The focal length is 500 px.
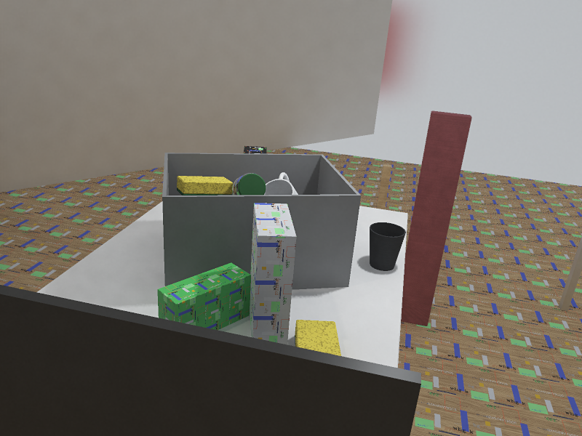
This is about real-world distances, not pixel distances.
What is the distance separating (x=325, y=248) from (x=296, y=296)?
120 mm

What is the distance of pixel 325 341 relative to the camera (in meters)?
0.880

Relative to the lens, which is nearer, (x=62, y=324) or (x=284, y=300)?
(x=62, y=324)

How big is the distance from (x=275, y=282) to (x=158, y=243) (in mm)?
509

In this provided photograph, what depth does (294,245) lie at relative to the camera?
0.830 meters

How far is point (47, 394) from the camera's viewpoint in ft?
2.462

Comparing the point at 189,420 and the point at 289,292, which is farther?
the point at 289,292

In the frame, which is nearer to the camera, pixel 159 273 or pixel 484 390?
pixel 159 273

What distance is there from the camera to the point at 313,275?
1.100m

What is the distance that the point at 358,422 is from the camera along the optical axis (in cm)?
63.2

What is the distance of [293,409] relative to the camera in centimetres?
64.9

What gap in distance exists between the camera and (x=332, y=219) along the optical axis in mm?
1054

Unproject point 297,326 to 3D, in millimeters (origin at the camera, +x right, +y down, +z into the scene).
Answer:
(11, 198, 917)

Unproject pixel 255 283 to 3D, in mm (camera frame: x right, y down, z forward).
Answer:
(-60, 111, 851)

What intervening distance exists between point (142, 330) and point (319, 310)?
0.454 m

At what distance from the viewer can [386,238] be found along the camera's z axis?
1166mm

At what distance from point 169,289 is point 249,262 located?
0.207 m
